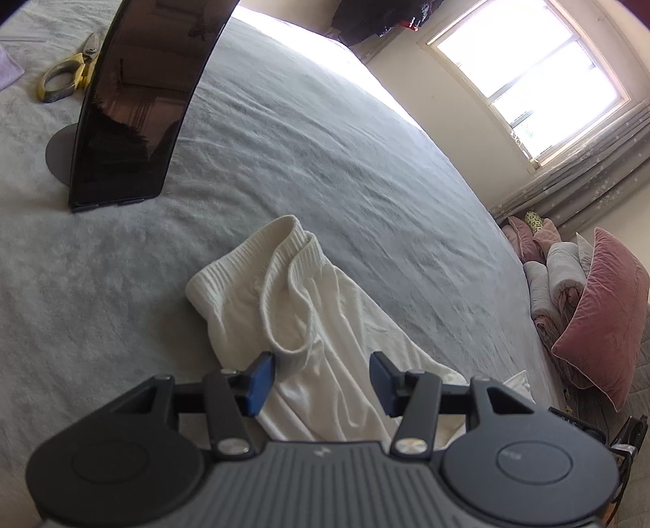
the spot at pixel (380, 87) vs the spot at pixel (508, 234), which is further away
A. the spot at pixel (380, 87)
B. the spot at pixel (508, 234)
-> B
the spot at pixel (270, 422) vs the spot at pixel (278, 239), which is further away
A. the spot at pixel (278, 239)
B. the spot at pixel (270, 422)
-> A
the spot at pixel (471, 204) vs the spot at pixel (137, 341), which is further away
A. the spot at pixel (137, 341)
B. the spot at pixel (471, 204)
-> B
Determine whether the spot at pixel (434, 291) is positioned at a distance of less than 29 centimeters from the camera.
A. Yes
B. No
-> B
